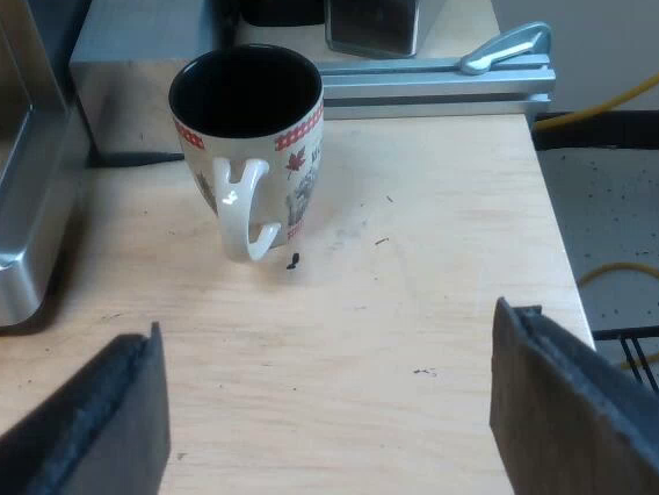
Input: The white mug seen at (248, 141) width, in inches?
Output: about 2.9 in
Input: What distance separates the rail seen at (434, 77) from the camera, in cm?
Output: about 50.0 cm
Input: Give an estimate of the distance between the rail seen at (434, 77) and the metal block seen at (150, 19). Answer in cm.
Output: about 19.6 cm
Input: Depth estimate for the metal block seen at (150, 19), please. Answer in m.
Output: about 0.458 m
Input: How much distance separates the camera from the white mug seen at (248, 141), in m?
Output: about 0.345 m
